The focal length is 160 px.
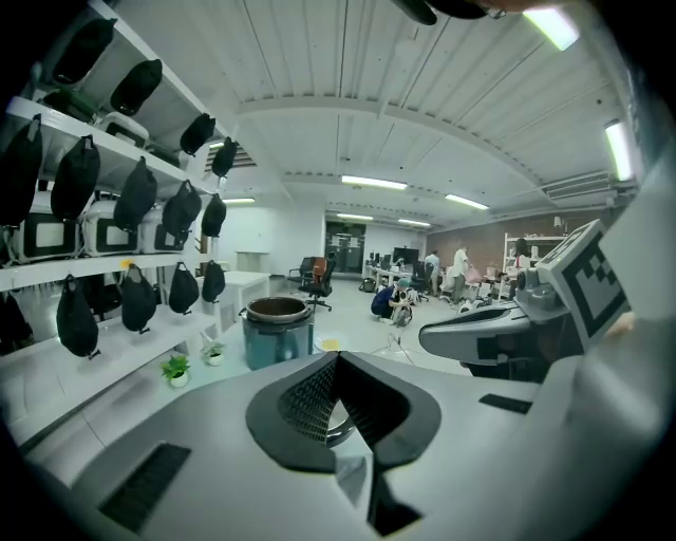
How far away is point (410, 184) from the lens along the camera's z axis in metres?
3.255

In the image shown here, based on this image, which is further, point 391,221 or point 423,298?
point 391,221

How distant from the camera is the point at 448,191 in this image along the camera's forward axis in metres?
3.180

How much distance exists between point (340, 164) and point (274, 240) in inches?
112.14

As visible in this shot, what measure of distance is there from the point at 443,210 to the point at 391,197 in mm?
1841

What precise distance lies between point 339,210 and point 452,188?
3313mm

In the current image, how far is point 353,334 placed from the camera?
2.188m

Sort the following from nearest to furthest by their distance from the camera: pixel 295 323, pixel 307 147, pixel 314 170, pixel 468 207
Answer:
1. pixel 295 323
2. pixel 307 147
3. pixel 314 170
4. pixel 468 207

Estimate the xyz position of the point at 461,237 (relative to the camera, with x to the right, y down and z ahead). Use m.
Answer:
(4.053, -1.206, 4.342)

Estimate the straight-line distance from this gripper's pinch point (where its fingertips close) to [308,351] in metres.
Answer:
0.506

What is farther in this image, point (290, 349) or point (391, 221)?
point (391, 221)

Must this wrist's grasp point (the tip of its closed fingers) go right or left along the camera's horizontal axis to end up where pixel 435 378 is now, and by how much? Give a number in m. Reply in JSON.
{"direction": "right", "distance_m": 0.037}

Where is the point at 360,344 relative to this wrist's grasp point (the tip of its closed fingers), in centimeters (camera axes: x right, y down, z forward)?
(30.7, 84.6, 181.0)

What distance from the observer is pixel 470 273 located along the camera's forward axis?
3.923 metres

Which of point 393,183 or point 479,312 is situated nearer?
point 479,312

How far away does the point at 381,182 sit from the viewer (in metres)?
2.598

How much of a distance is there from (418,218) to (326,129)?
4.272 m

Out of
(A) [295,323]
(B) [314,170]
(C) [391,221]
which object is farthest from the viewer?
(C) [391,221]

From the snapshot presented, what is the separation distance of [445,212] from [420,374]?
5.921 metres

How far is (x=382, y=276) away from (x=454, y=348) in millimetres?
4987

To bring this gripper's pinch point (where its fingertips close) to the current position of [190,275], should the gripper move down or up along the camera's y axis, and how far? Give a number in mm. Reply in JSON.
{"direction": "up", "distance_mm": 49}

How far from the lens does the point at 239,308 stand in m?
1.375

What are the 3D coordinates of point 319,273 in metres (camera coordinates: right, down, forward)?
(-0.434, -0.030, 4.199)

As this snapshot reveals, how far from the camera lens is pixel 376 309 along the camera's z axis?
8.843 ft

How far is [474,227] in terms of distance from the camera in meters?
3.892

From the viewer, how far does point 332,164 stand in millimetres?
2843

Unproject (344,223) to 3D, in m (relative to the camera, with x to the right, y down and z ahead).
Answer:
(0.299, -1.703, 5.188)
